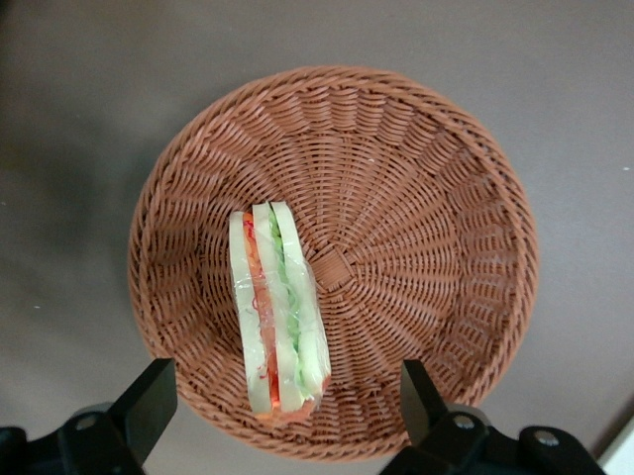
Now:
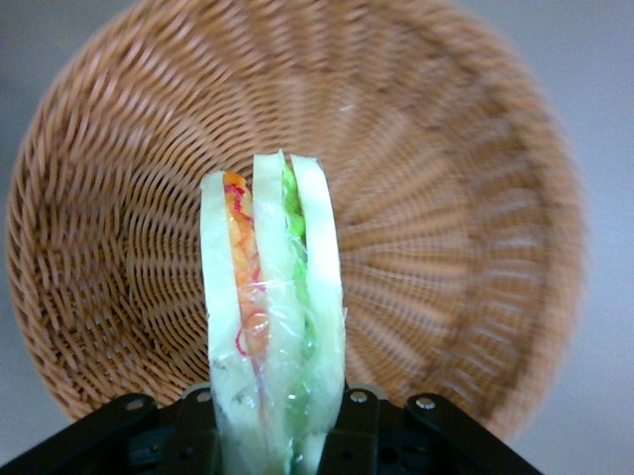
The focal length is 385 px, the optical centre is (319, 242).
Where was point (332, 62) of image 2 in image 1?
[358, 128]
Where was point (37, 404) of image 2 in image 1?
[130, 374]
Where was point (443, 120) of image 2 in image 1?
[439, 171]
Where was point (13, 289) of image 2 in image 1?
[133, 293]
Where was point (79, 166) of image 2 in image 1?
[177, 203]
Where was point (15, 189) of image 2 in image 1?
[137, 222]
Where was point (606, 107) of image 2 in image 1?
[560, 159]
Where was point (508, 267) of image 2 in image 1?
[484, 278]
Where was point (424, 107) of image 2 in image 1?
[426, 161]
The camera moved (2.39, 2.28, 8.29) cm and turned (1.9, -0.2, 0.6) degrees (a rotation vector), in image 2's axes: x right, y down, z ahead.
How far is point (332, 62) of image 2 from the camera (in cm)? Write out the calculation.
Match in image 1: (358, 128)
Lens distortion: small
Without the rotation = (358, 128) rotated by (-1.9, 0.2, -0.6) degrees = (358, 141)
Parallax in y = 141 - 62 = 79 px
Pixels from centre = 141 - 242 = -101 px
Depth = (focal length * move down - pixels from centre * move ahead) / parallax = (385 * 2.28 - (-101) * 8.29) / 79 = (877.8 - (-837.29)) / 79 = 1715.09 / 79 = 21.7 cm
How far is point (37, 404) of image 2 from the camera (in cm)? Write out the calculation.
Match in image 1: (130, 374)
Lens distortion: small
Without the rotation = (130, 374) rotated by (-1.9, 0.2, -0.6) degrees = (131, 390)
Parallax in x = 131 - 37 = 94 px
Pixels from centre = 131 - 319 = -188 px
Depth = (focal length * move right - pixels from centre * move ahead) / parallax = (385 * 2.39 - (-188) * 8.29) / 94 = (920.15 - (-1558.52)) / 94 = 2478.67 / 94 = 26.4 cm
